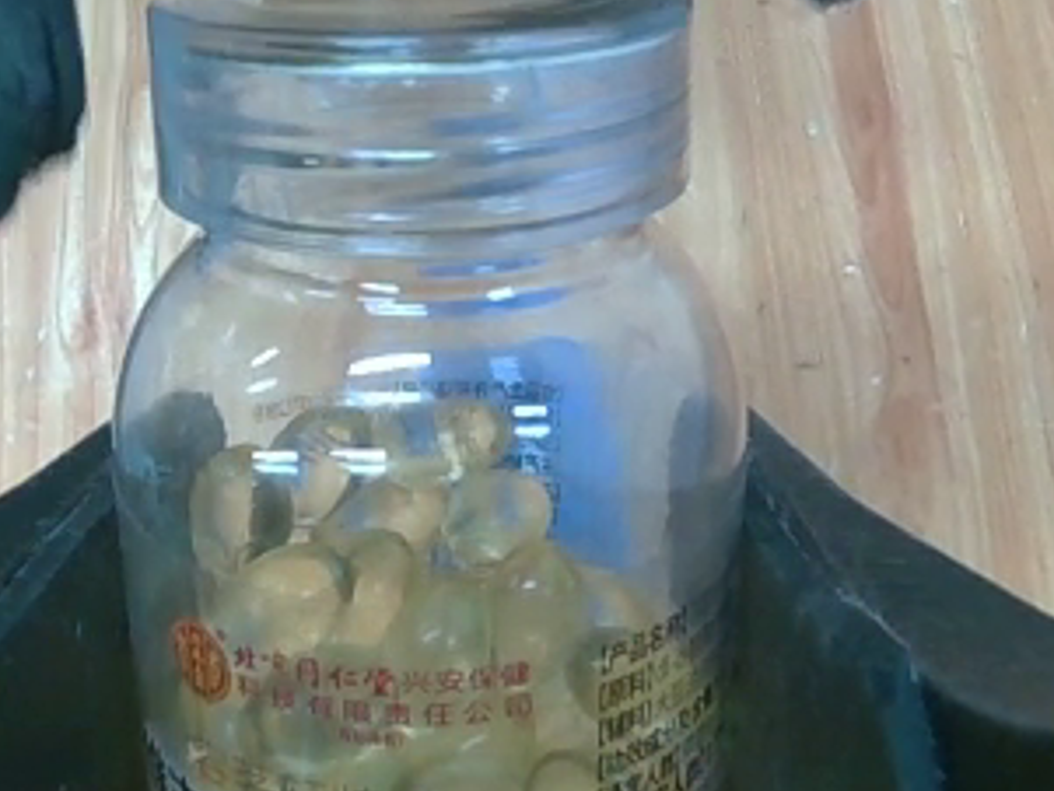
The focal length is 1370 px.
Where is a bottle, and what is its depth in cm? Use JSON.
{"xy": [428, 411], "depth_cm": 9.0}
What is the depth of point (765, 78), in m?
0.368
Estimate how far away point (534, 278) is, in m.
0.091
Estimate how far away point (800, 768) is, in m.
0.091
